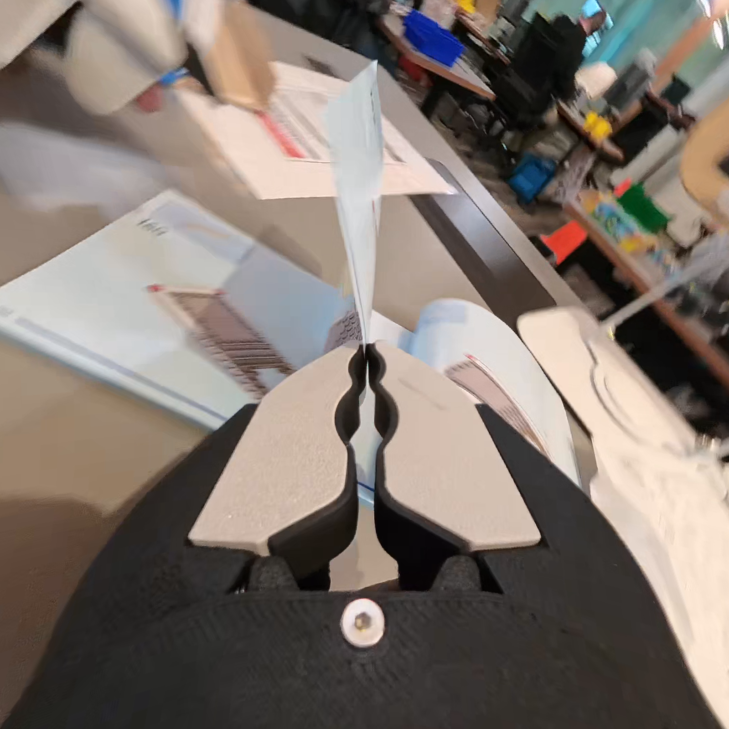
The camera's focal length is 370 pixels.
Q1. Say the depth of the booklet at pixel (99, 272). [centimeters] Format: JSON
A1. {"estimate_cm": 17.8}

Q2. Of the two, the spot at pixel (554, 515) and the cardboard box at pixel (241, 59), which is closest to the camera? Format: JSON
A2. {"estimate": "spot at pixel (554, 515)"}

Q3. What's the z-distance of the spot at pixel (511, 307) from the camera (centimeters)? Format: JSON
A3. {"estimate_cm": 35.6}

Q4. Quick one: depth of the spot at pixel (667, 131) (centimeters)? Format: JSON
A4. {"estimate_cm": 463.2}

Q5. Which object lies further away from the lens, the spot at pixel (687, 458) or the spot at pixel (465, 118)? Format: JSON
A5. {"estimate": "spot at pixel (465, 118)"}

